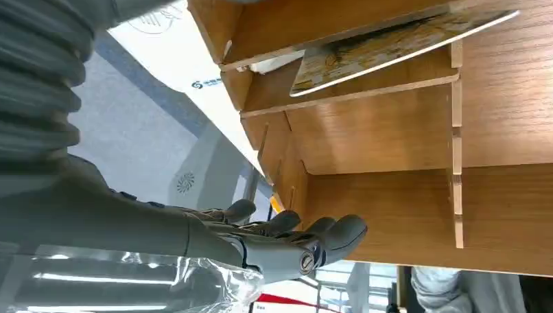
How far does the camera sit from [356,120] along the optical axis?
18.3 cm

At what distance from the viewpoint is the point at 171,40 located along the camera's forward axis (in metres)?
0.201

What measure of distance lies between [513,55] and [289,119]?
120 mm

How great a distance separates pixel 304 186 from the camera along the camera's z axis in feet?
0.735

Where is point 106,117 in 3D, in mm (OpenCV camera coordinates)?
(-1077, -250, 1862)

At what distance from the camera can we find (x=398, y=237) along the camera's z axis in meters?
0.183

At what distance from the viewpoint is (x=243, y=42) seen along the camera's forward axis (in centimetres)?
14.0

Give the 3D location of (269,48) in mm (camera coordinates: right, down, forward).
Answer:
(-3, -47, 129)

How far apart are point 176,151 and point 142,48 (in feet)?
6.628

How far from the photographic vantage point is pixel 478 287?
1.976 ft

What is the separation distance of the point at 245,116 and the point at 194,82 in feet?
0.347

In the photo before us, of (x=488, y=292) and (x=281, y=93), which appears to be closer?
(x=281, y=93)

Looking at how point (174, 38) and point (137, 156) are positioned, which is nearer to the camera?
point (174, 38)

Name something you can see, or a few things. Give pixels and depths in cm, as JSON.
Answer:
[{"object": "white panel", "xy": [184, 57], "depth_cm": 21.2}]

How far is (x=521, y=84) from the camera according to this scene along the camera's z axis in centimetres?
14.1

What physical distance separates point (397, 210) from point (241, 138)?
21.4 centimetres

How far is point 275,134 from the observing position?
18.4 cm

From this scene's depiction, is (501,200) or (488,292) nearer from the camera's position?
(501,200)
